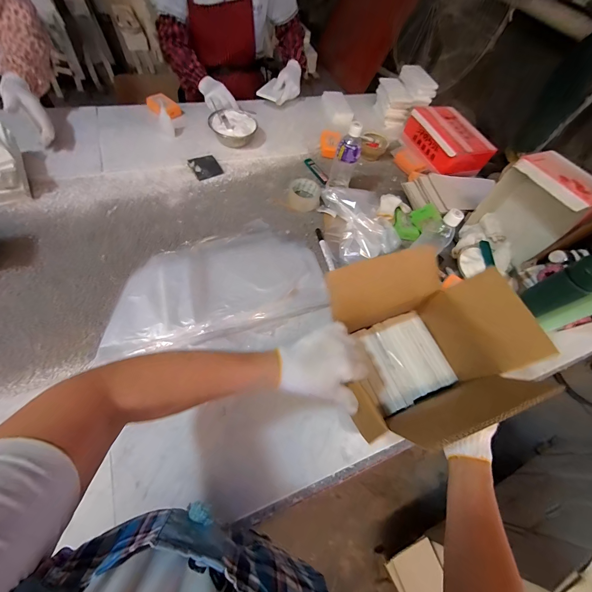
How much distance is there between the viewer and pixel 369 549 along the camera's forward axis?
109.7 cm

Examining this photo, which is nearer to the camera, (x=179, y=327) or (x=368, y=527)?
(x=179, y=327)

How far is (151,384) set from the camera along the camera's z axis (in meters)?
0.28

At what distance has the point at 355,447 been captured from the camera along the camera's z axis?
1.690ft

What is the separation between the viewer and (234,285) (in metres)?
0.63

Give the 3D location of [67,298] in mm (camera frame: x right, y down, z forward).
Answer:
(-482, 6, 580)

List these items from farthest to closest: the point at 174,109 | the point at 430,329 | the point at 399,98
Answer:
the point at 399,98
the point at 174,109
the point at 430,329

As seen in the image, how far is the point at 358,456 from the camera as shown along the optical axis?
0.51 m

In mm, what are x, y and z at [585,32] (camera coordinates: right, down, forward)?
(1759, -1602, 1673)

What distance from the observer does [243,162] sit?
86.2 centimetres

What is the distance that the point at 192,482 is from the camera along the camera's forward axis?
452 millimetres

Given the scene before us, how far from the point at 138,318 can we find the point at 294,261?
371mm

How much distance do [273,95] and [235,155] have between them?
1.121 ft

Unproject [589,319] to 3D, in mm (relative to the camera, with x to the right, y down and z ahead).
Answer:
(690, 57, 649)

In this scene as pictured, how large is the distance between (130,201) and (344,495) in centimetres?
135.5

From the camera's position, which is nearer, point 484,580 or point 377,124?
point 484,580

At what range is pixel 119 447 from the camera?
463 mm

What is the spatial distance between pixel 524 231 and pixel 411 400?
0.72 m

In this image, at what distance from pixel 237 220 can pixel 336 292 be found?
0.44 meters

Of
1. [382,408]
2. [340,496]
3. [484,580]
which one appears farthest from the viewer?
[340,496]

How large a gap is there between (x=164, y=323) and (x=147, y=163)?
0.52 meters

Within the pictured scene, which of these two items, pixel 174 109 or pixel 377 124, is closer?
pixel 174 109

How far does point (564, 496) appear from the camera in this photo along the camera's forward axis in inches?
36.10
